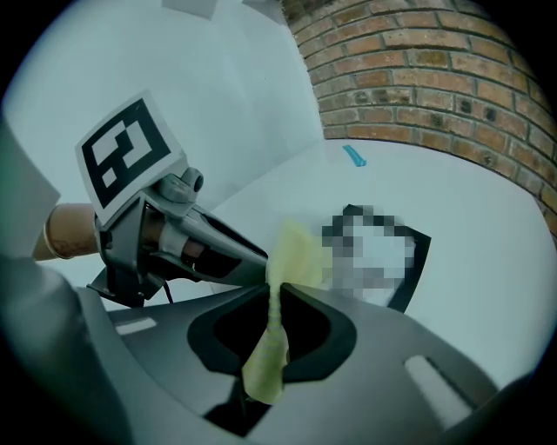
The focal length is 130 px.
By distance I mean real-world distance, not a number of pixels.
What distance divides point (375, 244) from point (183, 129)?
0.470m

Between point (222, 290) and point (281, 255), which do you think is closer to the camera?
point (281, 255)

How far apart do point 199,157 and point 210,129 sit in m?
0.084

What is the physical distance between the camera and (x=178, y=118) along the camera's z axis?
0.243 metres

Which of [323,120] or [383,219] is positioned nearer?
[383,219]

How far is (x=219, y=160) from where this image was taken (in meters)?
0.347

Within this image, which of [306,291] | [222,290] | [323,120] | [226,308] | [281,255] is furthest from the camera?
[323,120]

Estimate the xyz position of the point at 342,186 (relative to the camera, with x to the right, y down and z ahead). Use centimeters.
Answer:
(12.4, -6.4, 22.8)

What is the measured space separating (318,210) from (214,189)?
319 mm

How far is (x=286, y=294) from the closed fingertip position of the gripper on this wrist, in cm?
2.2

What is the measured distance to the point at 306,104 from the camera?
0.402m

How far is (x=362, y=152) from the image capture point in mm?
308

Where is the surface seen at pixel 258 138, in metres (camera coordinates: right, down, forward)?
(-0.058, -0.263, 0.378)

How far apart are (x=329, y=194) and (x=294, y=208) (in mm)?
69

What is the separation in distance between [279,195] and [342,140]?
39.2 cm

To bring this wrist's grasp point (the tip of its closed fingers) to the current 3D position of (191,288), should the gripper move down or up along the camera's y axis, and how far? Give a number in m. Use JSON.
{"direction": "down", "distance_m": 0.057}

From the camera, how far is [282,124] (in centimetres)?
39.6

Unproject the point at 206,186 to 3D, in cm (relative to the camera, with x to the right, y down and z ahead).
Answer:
(-20.9, -10.1, 35.5)

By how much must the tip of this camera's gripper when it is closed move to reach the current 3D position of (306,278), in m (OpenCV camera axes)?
(0.037, 0.005, 0.016)

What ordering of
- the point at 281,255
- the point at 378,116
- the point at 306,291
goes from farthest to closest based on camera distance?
the point at 378,116
the point at 281,255
the point at 306,291

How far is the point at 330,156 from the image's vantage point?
1.157 ft

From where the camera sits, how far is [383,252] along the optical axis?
0.368ft

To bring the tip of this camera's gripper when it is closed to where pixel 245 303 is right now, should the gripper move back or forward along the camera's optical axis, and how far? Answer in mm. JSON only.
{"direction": "back", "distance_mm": 34}

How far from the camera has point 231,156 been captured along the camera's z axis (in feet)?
1.182

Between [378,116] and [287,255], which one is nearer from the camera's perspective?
[287,255]

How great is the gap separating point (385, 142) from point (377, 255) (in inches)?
17.60

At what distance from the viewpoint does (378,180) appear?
0.205 meters
